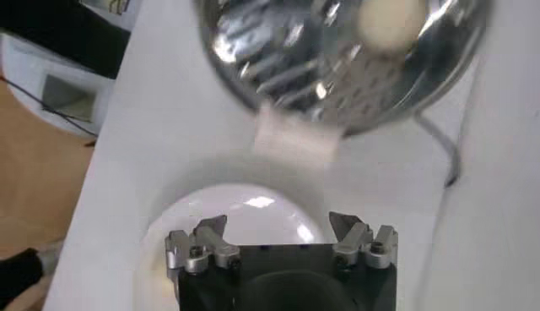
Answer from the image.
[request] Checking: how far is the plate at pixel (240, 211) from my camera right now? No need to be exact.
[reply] around 18 inches
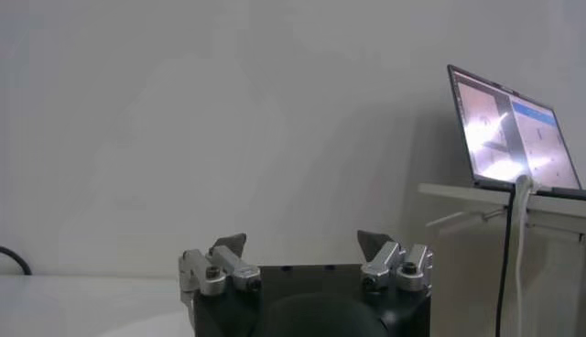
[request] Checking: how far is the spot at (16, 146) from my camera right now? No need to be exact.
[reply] around 17 inches
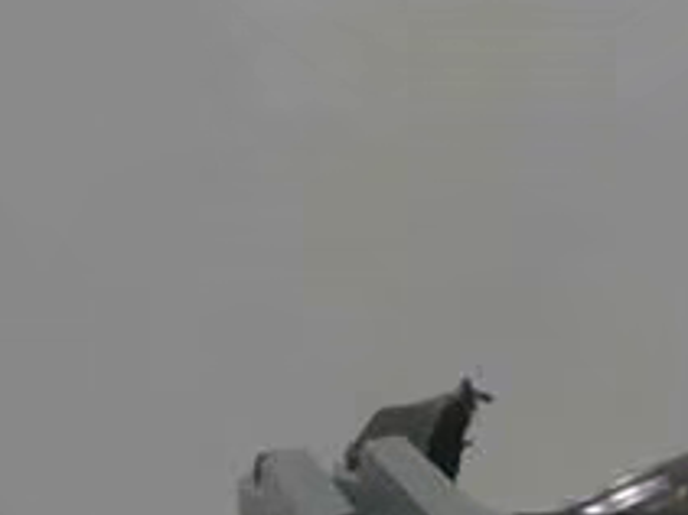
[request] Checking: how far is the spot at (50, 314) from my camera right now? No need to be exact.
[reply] around 27 inches
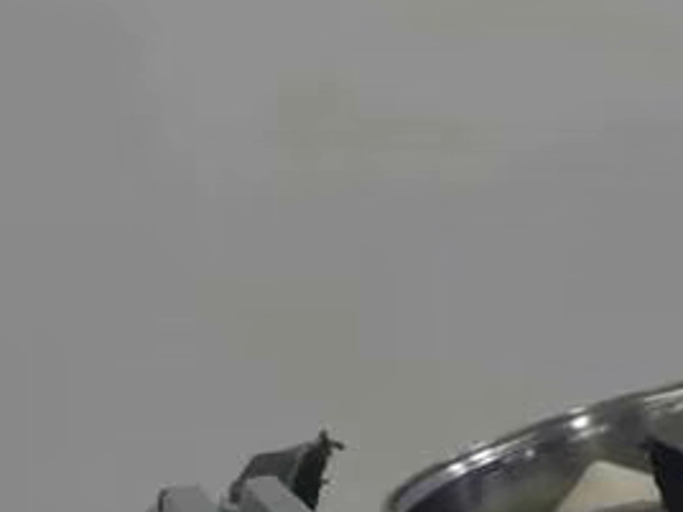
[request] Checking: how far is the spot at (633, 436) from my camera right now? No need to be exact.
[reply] around 19 inches
